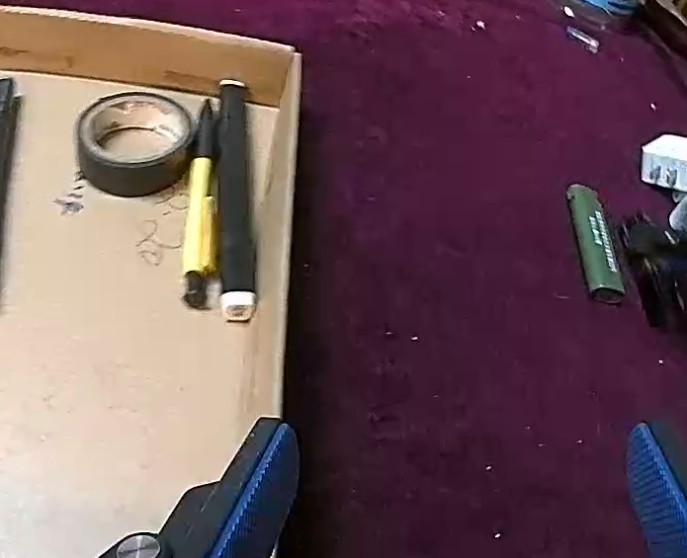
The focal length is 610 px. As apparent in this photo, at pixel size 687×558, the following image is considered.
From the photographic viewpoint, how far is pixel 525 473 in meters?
0.23

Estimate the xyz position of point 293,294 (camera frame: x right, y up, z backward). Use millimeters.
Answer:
(-21, -7, -257)

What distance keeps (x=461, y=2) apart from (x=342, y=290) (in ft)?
1.17

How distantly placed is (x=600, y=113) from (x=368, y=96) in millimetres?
198

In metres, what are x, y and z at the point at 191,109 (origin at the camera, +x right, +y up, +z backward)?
(-0.085, 0.090, -0.313)

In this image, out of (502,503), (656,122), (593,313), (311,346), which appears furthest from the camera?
(656,122)

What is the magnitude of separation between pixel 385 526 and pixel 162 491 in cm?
7.8

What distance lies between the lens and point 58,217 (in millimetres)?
249

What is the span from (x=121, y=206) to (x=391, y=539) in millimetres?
180

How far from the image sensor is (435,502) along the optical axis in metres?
0.21

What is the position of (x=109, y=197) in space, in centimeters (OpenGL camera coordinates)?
(-10.9, 3.7, -26.3)

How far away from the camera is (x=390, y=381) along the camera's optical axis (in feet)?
0.79

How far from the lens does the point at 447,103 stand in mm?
381

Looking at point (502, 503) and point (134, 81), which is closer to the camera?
point (502, 503)

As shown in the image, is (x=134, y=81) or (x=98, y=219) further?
(x=134, y=81)

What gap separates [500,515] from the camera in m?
0.21

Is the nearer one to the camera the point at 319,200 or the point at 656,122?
the point at 319,200

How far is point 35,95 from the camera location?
29.4 cm

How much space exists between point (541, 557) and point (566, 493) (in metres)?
0.03

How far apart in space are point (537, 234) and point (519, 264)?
30 mm

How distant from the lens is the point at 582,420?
24.8cm

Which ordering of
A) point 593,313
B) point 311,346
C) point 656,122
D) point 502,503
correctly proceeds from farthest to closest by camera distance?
point 656,122, point 593,313, point 311,346, point 502,503

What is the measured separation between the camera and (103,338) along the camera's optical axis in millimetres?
220
